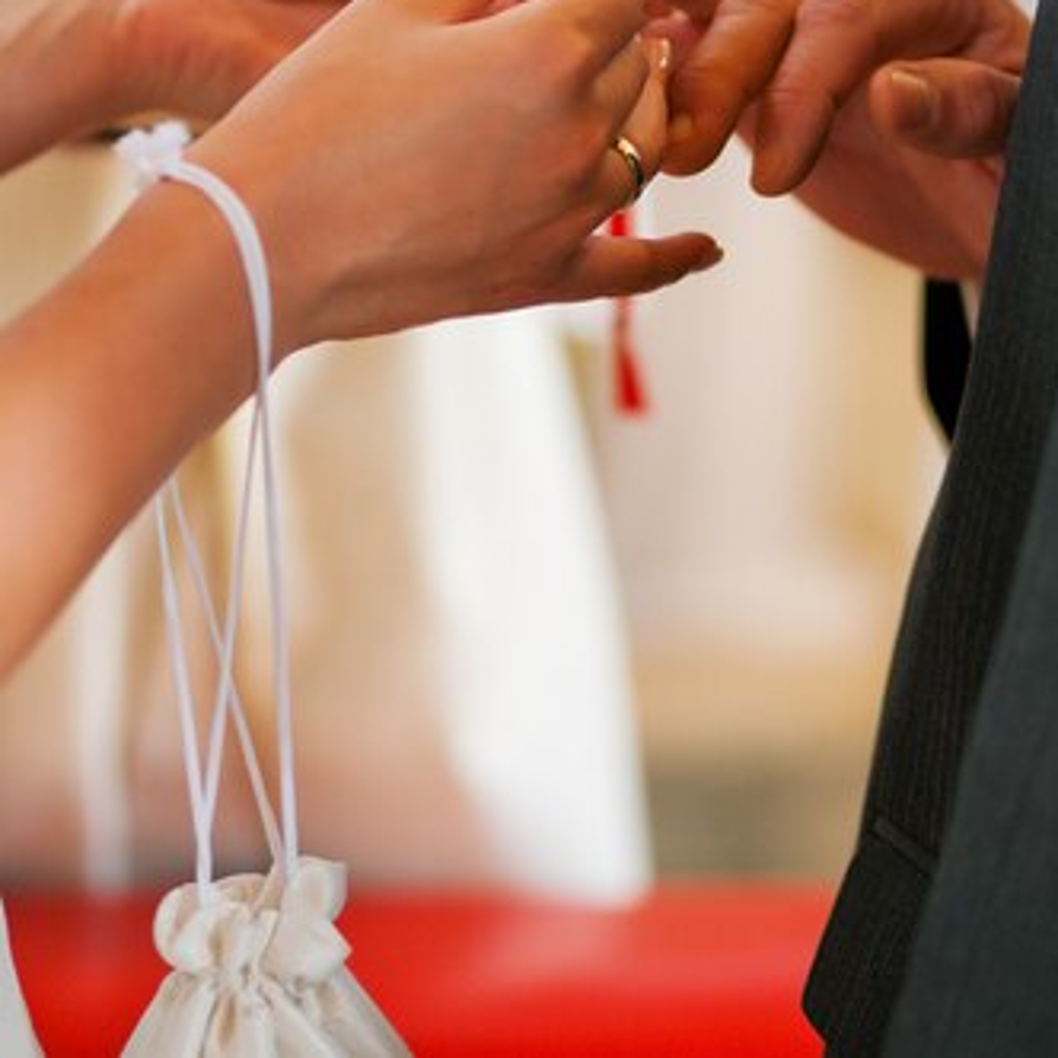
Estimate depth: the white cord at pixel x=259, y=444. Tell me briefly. Approximately 1009mm.
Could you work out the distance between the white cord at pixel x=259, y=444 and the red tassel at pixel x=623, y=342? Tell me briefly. Just about 114mm.
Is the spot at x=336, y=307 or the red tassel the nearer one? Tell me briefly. The spot at x=336, y=307 sits closer.
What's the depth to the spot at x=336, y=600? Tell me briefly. About 1221mm from the camera.
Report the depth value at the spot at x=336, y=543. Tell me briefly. It's 1217mm away.
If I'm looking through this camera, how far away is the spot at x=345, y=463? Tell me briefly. About 1214mm from the camera.
